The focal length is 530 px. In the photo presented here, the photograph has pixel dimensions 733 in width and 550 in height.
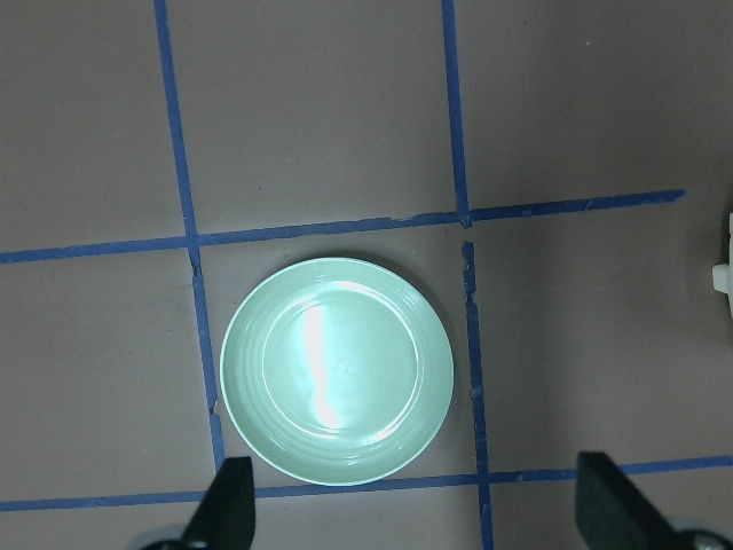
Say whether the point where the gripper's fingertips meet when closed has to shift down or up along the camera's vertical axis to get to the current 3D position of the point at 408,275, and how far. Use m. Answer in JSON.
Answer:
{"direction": "up", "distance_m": 0.057}

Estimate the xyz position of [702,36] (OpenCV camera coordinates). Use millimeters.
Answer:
(273, -196, 434)

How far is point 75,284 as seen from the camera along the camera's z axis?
48.4cm

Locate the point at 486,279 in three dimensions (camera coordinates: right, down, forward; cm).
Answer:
(10.1, 0.4, 46.6)

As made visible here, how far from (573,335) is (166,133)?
1.310ft

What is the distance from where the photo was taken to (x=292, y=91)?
0.454m

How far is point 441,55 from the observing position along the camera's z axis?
0.445 meters

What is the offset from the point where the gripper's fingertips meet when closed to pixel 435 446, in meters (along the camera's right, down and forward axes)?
(0.047, 0.100, 0.327)

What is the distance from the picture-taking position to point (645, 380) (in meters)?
0.471

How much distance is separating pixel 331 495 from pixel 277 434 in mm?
79

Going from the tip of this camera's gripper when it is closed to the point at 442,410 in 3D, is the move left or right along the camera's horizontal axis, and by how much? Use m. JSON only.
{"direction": "right", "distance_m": 0.051}

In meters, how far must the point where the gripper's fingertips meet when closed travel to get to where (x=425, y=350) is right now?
0.312

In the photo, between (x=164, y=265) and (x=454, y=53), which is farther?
(x=164, y=265)

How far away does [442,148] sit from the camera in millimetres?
454

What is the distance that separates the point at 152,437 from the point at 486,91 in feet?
1.427

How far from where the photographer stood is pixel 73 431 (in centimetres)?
50.2

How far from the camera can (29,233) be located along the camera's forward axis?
480 millimetres

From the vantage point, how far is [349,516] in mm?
499

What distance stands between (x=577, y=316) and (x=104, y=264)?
0.426 m

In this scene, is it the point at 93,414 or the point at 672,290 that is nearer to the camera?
the point at 672,290

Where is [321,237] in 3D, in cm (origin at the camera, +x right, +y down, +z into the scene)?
(-4.4, -3.2, 46.8)

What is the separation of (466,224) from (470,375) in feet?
0.446

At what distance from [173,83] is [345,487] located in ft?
1.298

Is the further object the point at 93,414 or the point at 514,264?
the point at 93,414

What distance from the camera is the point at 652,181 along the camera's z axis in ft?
1.475
